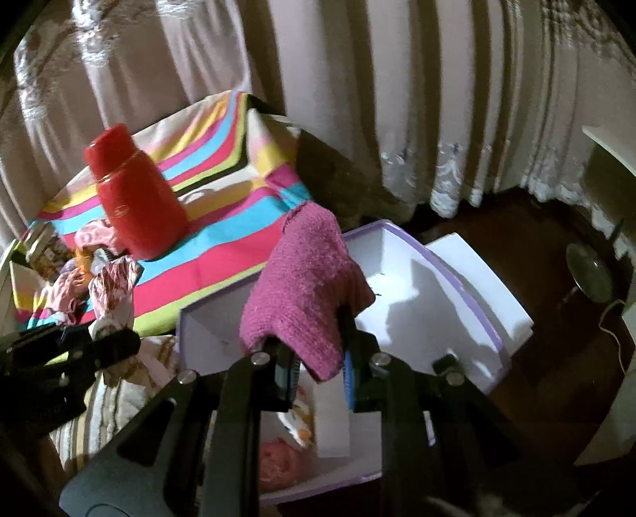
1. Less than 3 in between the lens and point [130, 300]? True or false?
false
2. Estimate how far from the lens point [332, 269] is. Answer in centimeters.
12.3 cm
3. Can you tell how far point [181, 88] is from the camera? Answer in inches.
20.9 in
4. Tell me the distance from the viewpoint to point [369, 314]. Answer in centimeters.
35.2 cm
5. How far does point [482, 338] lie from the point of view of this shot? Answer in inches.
8.2 in
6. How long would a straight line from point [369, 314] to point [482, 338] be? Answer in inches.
6.9 in
